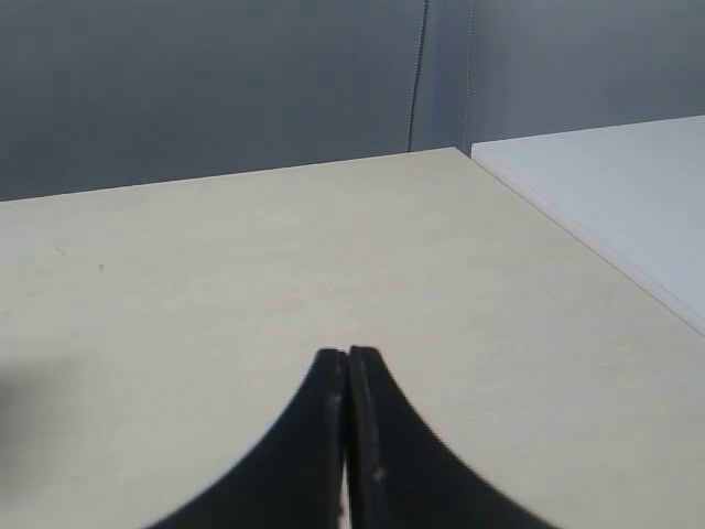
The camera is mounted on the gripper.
**Tell me the distance between the camera and the spot at pixel 524,442. Use a full sentence.**
The camera is separated from the spot at pixel 524,442 by 33.4 centimeters.

**does the spot at pixel 183,190 sit further than 100 centimeters away from the lens
(Y/N)**
N

**How much distance separates the camera from the spot at pixel 527,358? Use a full sentence.**
Looking through the camera, the spot at pixel 527,358 is about 39.6 centimeters away.

**Work out how far the spot at pixel 347,365 is from the spot at pixel 53,246. Use a full sentence.**
In the real scene, the spot at pixel 347,365 and the spot at pixel 53,246 are separated by 51.3 centimeters, point to point.

**Which has more distance from the camera: the spot at pixel 560,341 or the spot at pixel 347,365? Use a full sentence.**
From the camera's viewpoint, the farther of the spot at pixel 347,365 and the spot at pixel 560,341 is the spot at pixel 560,341.

**distance camera the spot at pixel 53,246
Use a full sentence.**
The spot at pixel 53,246 is at a depth of 53.0 centimeters.

**How far does the camera sit from the spot at pixel 167,234? Use a full sentence.**
From where the picture was taken, the spot at pixel 167,234 is about 55.1 centimeters away.

**In three-dimensional space, how far apart are the spot at pixel 527,358 and the spot at pixel 167,234? Use a full sentence.**
From the spot at pixel 527,358 to the spot at pixel 167,234 it is 36.2 centimeters.

